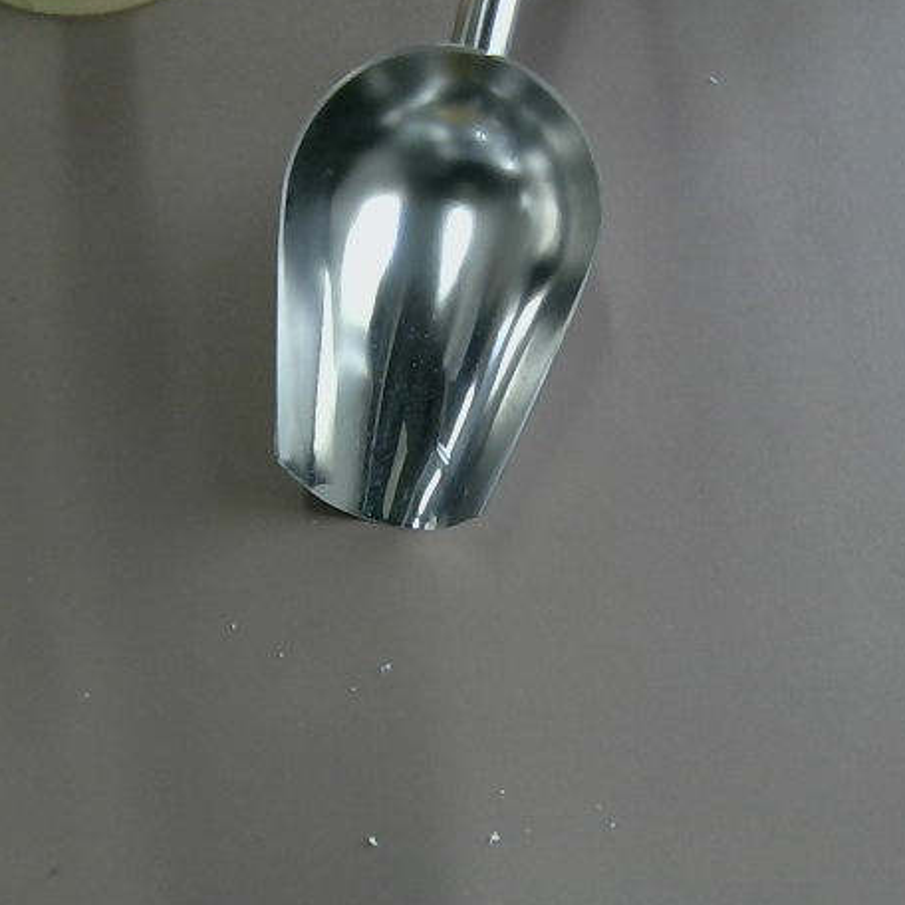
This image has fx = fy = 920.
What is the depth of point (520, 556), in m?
0.304
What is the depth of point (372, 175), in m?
0.283
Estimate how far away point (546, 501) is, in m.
0.305
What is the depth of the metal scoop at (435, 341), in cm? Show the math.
Real size: about 14.6 cm
Opposite edges: (432, 529), (442, 45)
Size in pixels = sqrt((442 - 432)^2 + (529 - 45)^2) = 484 px
Depth = focal length * real size / size in pixels = 920 * 14.6 / 484 = 27.8 cm
